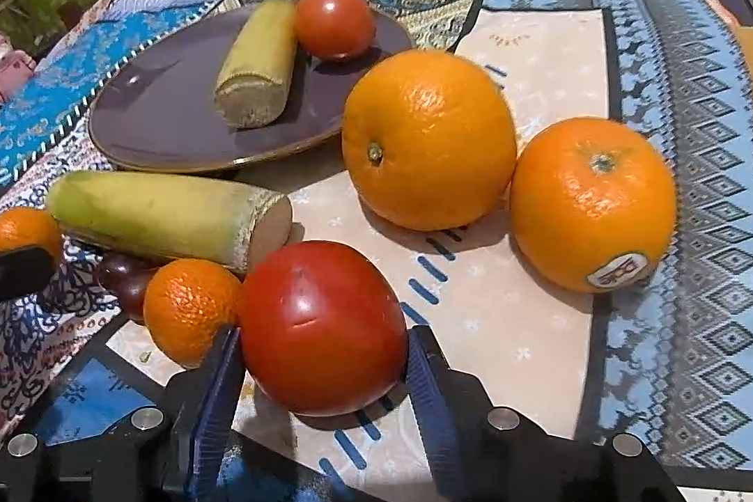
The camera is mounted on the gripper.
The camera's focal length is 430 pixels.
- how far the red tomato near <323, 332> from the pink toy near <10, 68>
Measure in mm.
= 1045
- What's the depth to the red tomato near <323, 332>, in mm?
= 101
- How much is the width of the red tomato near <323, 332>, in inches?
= 1.7
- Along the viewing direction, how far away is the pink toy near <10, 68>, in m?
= 0.750
